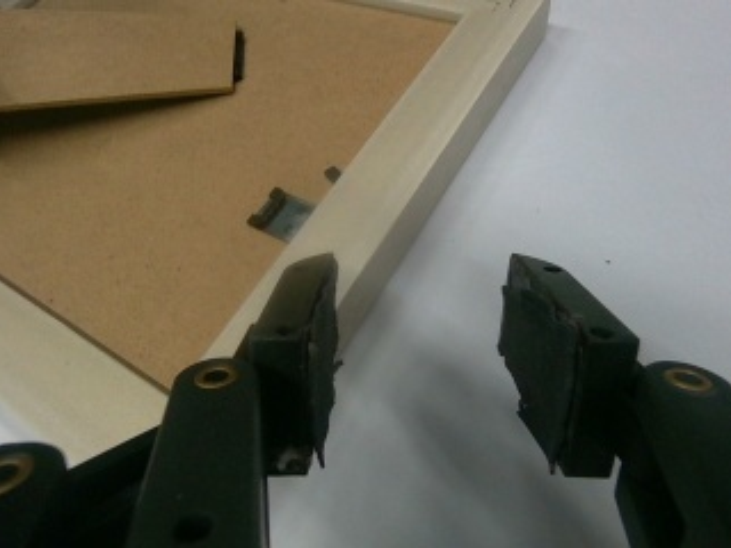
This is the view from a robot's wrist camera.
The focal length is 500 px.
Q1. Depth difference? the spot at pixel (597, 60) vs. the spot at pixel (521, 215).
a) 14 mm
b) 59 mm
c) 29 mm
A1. c

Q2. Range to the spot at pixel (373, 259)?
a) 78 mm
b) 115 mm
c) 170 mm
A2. b

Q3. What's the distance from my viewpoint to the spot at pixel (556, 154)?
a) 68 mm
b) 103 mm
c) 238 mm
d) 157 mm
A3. d

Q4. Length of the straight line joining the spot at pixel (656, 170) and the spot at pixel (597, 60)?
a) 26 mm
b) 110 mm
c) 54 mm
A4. c

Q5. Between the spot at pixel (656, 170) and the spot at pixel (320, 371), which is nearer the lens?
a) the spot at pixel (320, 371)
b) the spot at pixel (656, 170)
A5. a

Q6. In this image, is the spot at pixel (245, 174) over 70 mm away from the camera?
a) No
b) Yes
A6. b

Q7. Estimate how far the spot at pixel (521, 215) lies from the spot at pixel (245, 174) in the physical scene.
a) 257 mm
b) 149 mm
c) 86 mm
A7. c

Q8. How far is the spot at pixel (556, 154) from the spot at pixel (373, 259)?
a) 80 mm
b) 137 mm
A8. a

